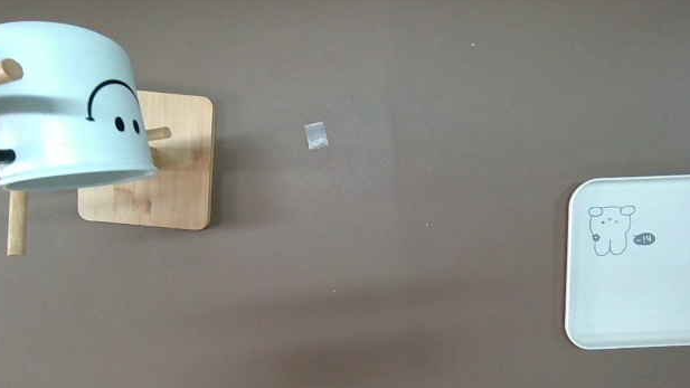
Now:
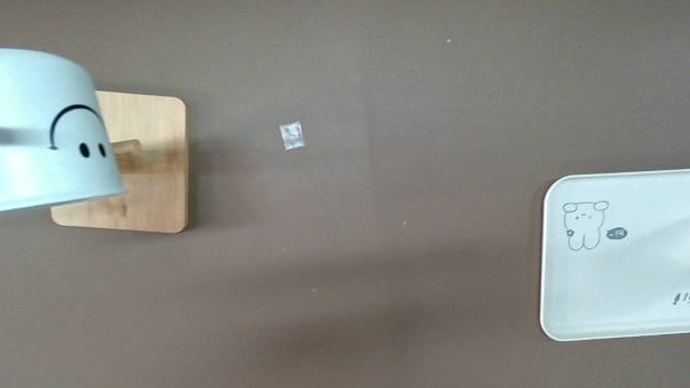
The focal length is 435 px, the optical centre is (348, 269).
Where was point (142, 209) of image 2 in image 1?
[166, 206]
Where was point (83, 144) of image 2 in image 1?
[118, 118]
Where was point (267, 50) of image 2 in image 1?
[294, 53]
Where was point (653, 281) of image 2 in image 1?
[683, 289]
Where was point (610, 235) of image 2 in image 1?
[637, 240]
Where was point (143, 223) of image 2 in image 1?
[166, 219]
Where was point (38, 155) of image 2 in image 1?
[75, 125]
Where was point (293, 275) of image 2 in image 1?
[313, 275]
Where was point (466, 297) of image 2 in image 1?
[489, 302]
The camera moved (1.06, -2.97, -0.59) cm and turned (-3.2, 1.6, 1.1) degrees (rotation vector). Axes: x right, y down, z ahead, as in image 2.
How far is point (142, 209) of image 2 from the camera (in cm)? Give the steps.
Match in image 1: (166, 206)
Lens distortion: small
Without the rotation = (166, 206) rotated by (3.2, -1.6, -1.1) degrees = (148, 184)
Parallax in y = 184 - 209 = -25 px
Pixels from centre = 184 - 269 = -85 px
Depth = (focal length · move down - pixels from centre · move ahead) / parallax = (435 · (-2.97) - (-85) · (-0.59)) / (-25) = (-1291.95 - 50.15) / (-25) = -1342.1 / (-25) = 53.7 cm
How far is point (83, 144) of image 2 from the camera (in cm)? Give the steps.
Match in image 1: (118, 118)
Lens distortion: small
Without the rotation = (118, 118) rotated by (3.2, -1.6, -1.1) degrees = (94, 92)
Parallax in y = 92 - 144 = -52 px
Pixels from centre = 92 - 269 = -177 px
Depth = (focal length · move down - pixels from centre · move ahead) / parallax = (435 · (-2.97) - (-177) · (-0.59)) / (-52) = (-1291.95 - 104.43) / (-52) = -1396.38 / (-52) = 26.9 cm
